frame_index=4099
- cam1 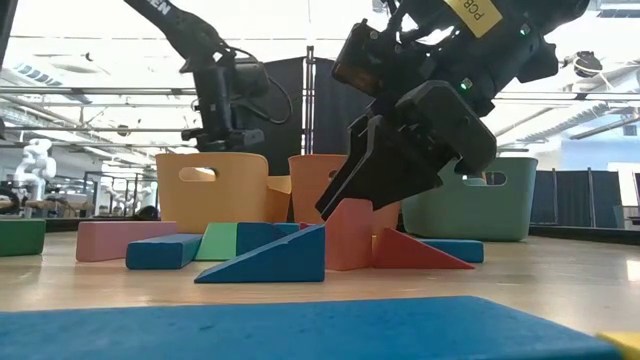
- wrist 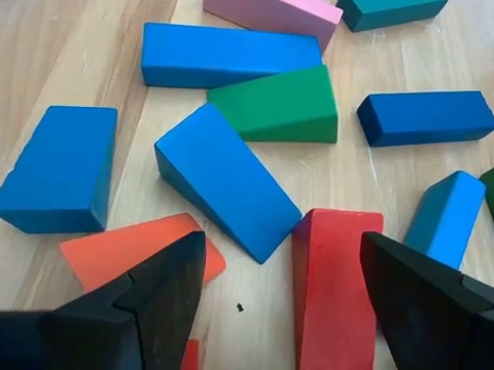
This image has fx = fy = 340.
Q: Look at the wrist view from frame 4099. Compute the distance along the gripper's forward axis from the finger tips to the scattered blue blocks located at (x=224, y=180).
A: 29 mm.
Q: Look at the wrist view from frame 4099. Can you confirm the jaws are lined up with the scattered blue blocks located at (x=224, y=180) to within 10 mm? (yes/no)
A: No.
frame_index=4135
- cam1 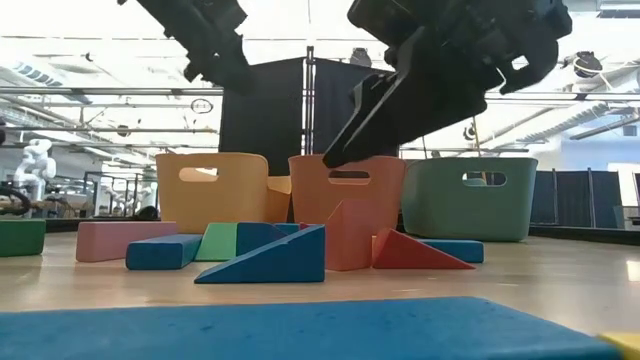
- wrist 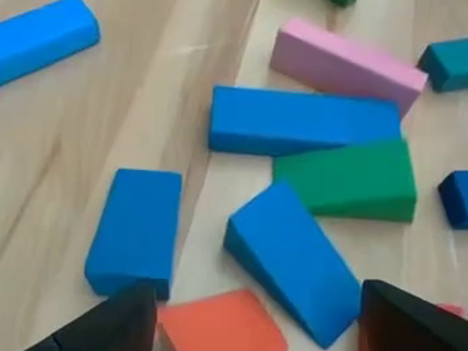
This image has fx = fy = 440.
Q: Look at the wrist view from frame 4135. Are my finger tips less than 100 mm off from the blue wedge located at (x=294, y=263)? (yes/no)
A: Yes.
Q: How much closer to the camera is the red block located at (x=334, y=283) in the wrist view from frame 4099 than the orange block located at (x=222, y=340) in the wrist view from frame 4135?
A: 22 mm.
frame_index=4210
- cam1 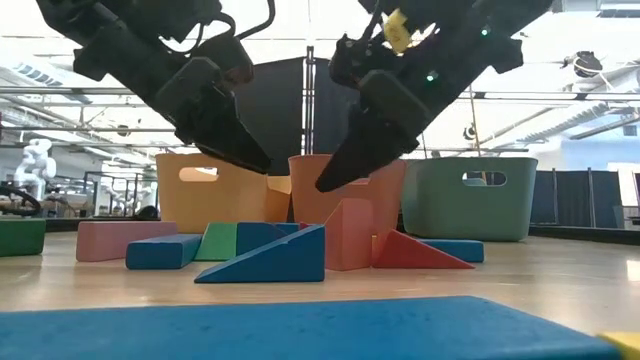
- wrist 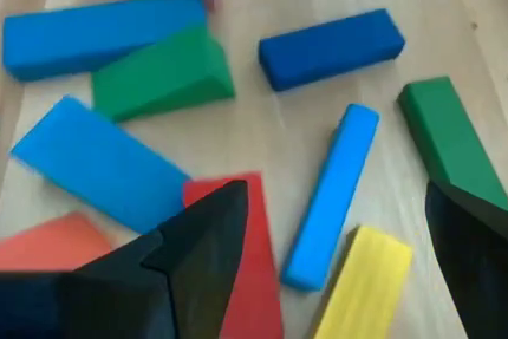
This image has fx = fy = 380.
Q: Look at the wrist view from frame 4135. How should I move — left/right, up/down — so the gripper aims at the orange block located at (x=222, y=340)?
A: 9 mm left and 32 mm down.
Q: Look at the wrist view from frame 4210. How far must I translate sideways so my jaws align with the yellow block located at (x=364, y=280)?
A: 13 mm right.
